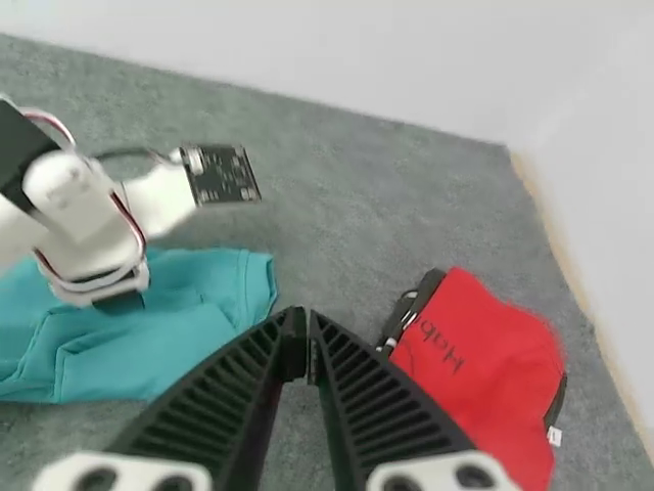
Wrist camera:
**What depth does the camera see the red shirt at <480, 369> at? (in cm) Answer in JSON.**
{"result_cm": 39}

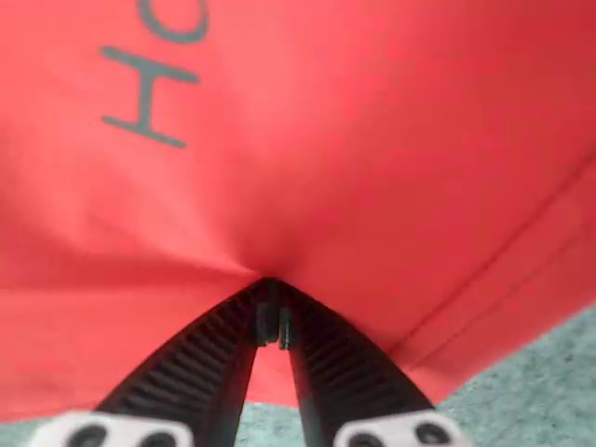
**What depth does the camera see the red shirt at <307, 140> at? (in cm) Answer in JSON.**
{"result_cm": 11}

